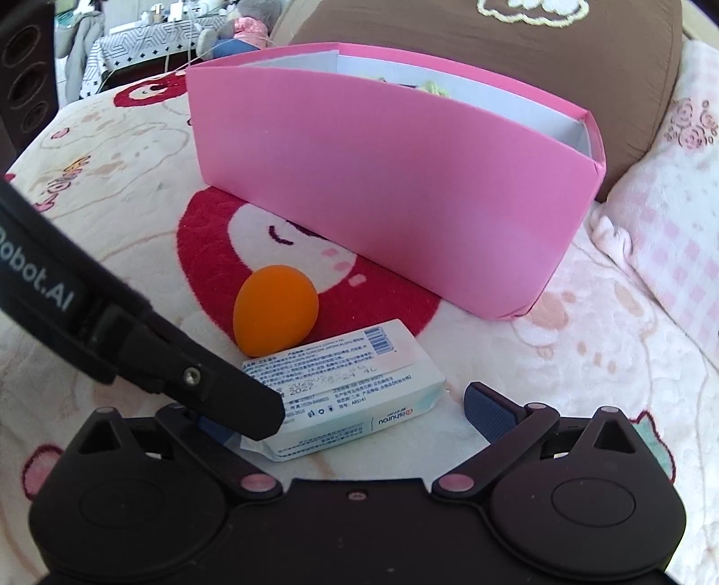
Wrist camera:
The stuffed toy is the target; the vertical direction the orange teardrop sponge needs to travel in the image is up.
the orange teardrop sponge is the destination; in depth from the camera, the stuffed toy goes closer
